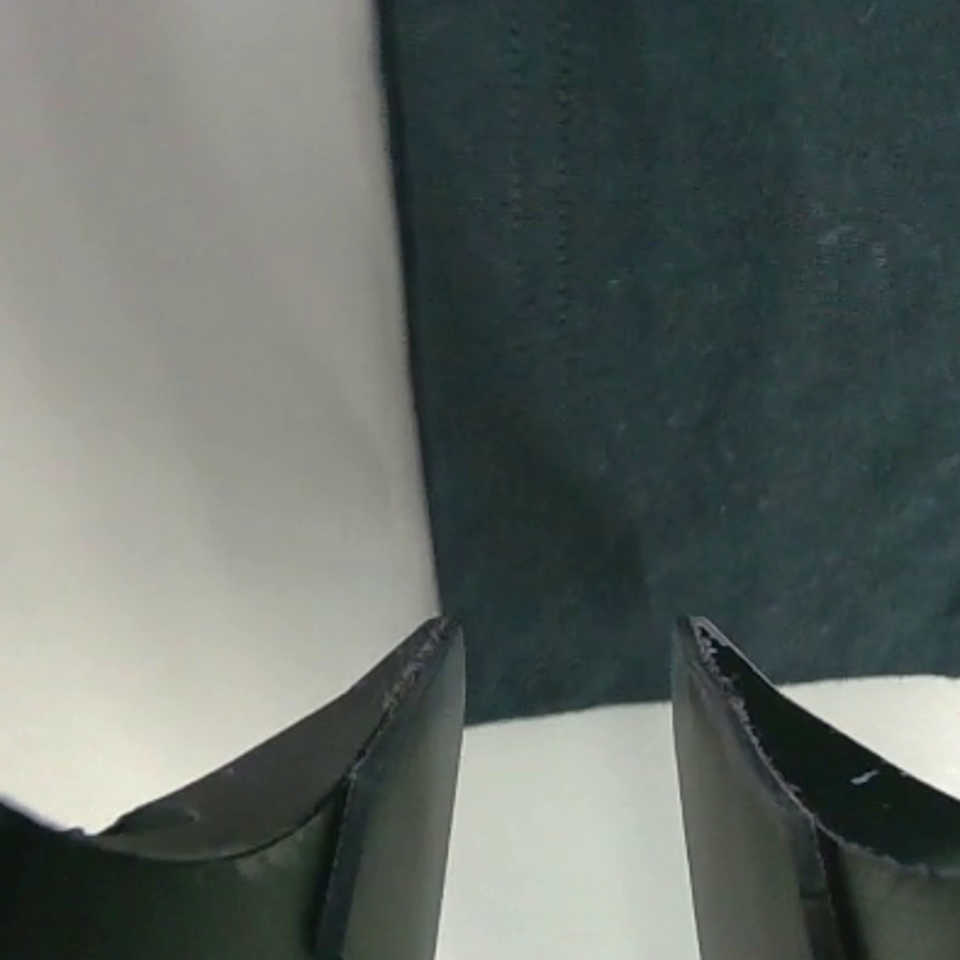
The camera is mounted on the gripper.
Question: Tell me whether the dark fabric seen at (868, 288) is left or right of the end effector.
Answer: right

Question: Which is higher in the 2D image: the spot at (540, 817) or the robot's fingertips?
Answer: the robot's fingertips

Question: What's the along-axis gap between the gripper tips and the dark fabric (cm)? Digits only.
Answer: 3

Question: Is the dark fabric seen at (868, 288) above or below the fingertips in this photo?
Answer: above

